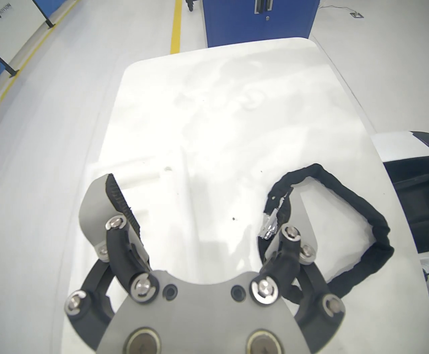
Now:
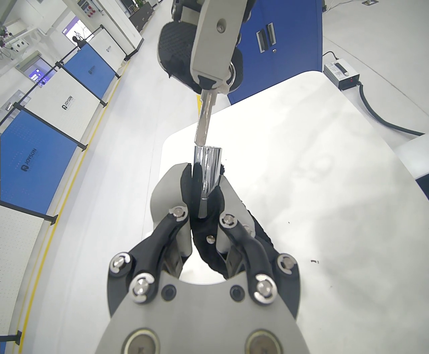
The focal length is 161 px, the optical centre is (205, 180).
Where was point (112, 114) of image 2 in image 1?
[58, 39]
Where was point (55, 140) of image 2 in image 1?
out of view
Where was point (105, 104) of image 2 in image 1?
[52, 25]
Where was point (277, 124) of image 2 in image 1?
[265, 77]
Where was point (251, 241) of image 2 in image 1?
on the gripper
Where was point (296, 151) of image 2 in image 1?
[279, 106]
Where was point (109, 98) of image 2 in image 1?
[58, 19]
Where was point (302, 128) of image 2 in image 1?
[289, 87]
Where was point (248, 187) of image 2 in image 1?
[224, 133]
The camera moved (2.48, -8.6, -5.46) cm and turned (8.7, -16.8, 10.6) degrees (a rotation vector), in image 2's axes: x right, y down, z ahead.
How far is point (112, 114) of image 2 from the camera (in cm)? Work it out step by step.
Same point in image 1: (58, 39)
Lens distortion: too large to triangulate
Estimated depth ≈ 320.3 cm
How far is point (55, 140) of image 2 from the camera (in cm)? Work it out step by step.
Same point in image 1: out of view, so can't triangulate
Estimated depth ≈ 260.3 cm
